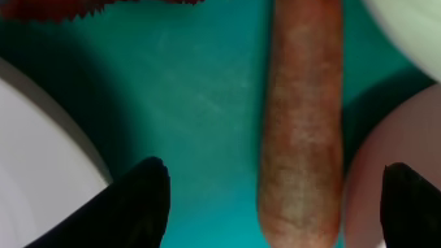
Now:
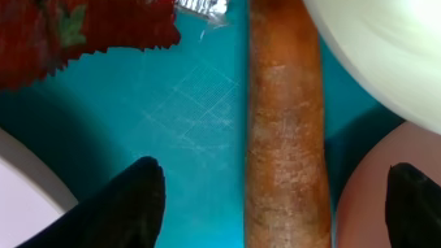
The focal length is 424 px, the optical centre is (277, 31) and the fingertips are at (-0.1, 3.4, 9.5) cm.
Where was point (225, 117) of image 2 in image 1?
[244, 78]
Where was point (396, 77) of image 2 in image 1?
[424, 35]
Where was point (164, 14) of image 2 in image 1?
out of view
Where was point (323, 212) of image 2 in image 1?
[336, 173]
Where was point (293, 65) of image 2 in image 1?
[316, 26]
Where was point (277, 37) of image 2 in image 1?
out of view
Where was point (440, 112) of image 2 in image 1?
out of view
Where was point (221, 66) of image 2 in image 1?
[244, 28]
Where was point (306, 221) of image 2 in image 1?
[319, 181]
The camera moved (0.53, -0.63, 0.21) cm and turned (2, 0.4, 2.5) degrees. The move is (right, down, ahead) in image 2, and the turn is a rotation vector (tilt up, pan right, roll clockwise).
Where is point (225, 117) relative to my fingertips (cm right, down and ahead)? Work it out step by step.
In image 1: (244, 78)
Lens distortion: small
Without the rotation = (244, 78) rotated by (-2, -0.4, -2.5) degrees = (243, 95)
Parallax in y = 95 - 117 = -22 px
Pixels from centre = 95 - 31 = 64 px
Depth = (focal length * move down - pixels from centre * move ahead) / parallax = (424 * (-0.63) - 64 * 0.21) / (-22) = (-267.12 - 13.44) / (-22) = -280.56 / (-22) = 12.8 cm
Right of the camera = (x - centre x) * depth / focal length = (225 - 277) * 12.8 / 424 = -1.6 cm
Down from the camera = (y - centre y) * depth / focal length = (117 - 31) * 12.8 / 424 = 2.6 cm
Offset = (right, down, depth) - fingertips = (-1.6, 2.6, 12.8) - (-0.1, 3.4, 9.5) = (-1.5, -0.8, 3.3) cm
Between the fingers? no
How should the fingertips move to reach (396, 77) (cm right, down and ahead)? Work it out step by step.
In image 1: (424, 35)
Lens distortion: small
Without the rotation = (424, 35) rotated by (-2, -0.4, -2.5) degrees = (421, 43)
Parallax in y = 43 - 77 = -34 px
Pixels from centre = 43 - 31 = 12 px
Depth = (focal length * move down - pixels from centre * move ahead) / parallax = (424 * (-0.63) - 12 * 0.21) / (-34) = (-267.12 - 2.52) / (-34) = -269.64 / (-34) = 7.9 cm
Right of the camera = (x - centre x) * depth / focal length = (396 - 277) * 7.9 / 424 = 2.2 cm
Down from the camera = (y - centre y) * depth / focal length = (77 - 31) * 7.9 / 424 = 0.9 cm
Offset = (right, down, depth) - fingertips = (2.2, 0.9, 7.9) - (-0.1, 3.4, 9.5) = (2.3, -2.5, -1.6) cm
Between the fingers? no
